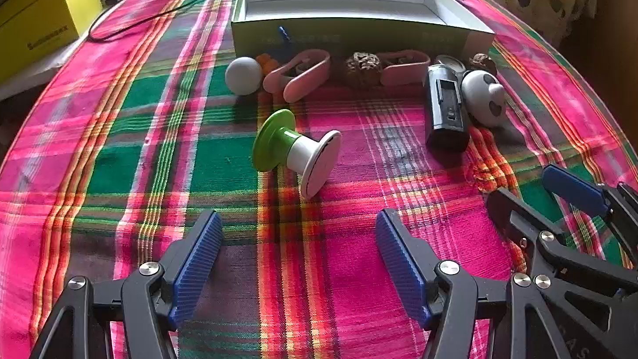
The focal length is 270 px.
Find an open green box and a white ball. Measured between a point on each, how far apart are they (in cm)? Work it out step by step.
Open green box: pixel (355, 32), depth: about 19.2 cm
White ball: pixel (244, 76), depth: about 17.2 cm
Offset across the image: about 8.9 cm
Depth offset = 19.2 - 17.2 = 2.0 cm
Distance = sqrt(offset across the image^2 + depth offset^2) = sqrt(8.9^2 + 2.0^2) = 9.1 cm
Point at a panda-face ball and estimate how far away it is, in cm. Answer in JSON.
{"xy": [485, 98], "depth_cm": 15.8}
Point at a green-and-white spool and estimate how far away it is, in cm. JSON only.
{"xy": [296, 148], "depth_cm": 12.0}
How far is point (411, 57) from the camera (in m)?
0.190
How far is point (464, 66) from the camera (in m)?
0.186
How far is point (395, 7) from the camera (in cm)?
29.1
